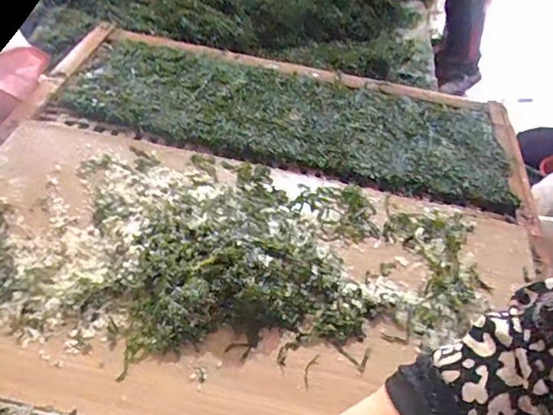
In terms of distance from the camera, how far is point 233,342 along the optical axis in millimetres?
461

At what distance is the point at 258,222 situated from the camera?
550 mm

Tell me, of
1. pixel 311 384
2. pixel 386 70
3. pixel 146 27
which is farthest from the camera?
pixel 386 70

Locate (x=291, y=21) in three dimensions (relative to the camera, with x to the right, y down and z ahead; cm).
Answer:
(4.7, -58.5, 143.9)

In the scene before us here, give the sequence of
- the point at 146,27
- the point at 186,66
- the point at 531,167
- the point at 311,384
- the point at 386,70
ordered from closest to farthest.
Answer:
the point at 311,384 < the point at 186,66 < the point at 146,27 < the point at 386,70 < the point at 531,167

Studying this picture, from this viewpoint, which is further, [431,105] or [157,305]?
[431,105]

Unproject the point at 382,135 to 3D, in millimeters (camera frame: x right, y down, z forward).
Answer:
(175, -119, 755)

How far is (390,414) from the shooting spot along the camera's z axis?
0.344 metres

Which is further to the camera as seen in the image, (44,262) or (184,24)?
(184,24)

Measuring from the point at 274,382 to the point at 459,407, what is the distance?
0.185 meters

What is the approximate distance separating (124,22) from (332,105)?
542 millimetres

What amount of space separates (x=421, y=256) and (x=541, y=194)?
119.8cm

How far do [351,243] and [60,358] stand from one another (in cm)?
34.0

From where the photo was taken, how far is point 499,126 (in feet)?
2.793

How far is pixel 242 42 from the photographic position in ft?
3.781

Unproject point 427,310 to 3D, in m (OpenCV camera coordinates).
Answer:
(0.165, 0.113, 0.502)

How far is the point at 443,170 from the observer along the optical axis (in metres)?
0.712

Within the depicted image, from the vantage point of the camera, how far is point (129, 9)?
3.448 feet

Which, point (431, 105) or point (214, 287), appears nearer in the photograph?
point (214, 287)

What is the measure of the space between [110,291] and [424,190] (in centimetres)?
45.6

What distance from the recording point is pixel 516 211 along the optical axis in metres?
0.675

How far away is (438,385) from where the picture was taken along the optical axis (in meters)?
0.329

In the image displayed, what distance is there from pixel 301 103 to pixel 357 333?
0.439 metres
